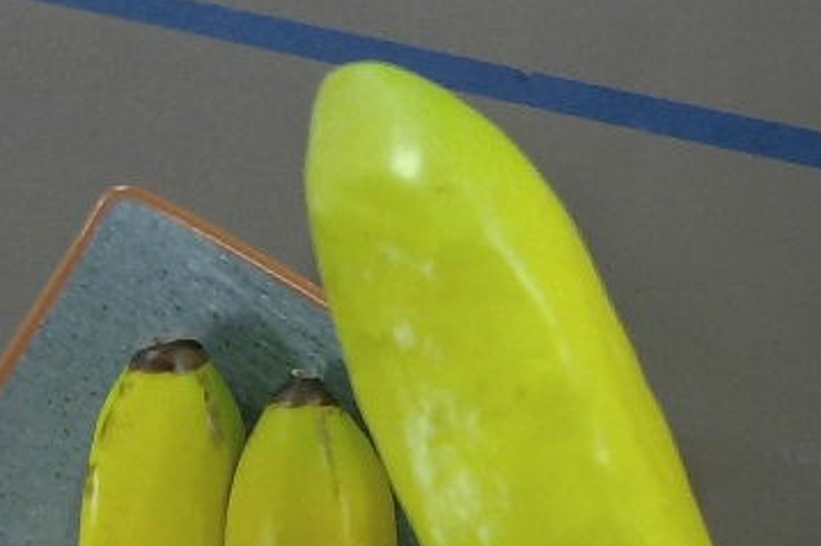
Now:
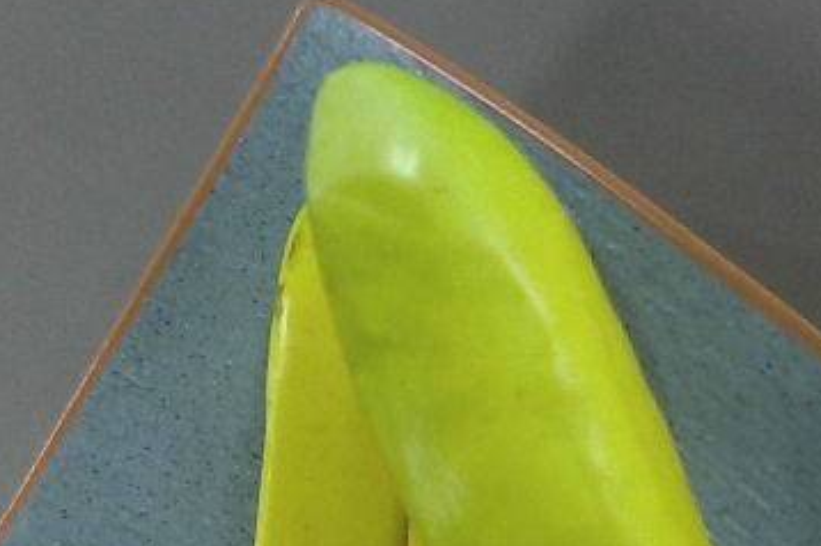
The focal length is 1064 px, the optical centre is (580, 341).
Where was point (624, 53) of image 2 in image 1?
hidden
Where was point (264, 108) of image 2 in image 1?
[67, 290]
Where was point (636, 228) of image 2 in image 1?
hidden
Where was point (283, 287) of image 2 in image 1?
[94, 467]
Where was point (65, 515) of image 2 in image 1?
out of view
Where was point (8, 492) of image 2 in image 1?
out of view
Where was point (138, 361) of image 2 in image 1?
out of view
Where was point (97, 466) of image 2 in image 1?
out of view
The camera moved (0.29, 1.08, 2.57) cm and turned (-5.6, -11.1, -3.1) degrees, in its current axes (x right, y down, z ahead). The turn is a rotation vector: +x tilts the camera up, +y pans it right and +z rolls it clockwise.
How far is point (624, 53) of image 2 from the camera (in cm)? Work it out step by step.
In image 1: hidden, so can't triangulate
Estimated depth ≈ 28.2 cm
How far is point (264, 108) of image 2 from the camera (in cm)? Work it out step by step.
In image 1: (67, 290)
Lens distortion: small
With the camera's turn undone = (67, 290) rotated by (5.6, 11.1, 3.1) degrees = (304, 171)
Parallax in y = 171 − 108 = 63 px
Pixels from centre = 171 − 341 = -170 px
Depth = (focal length × move down − pixels from centre × move ahead) / parallax = (1064 × 1.08 − (-170) × 2.57) / 63 = (1149.12 − (-436.9)) / 63 = 1586.02 / 63 = 25.2 cm
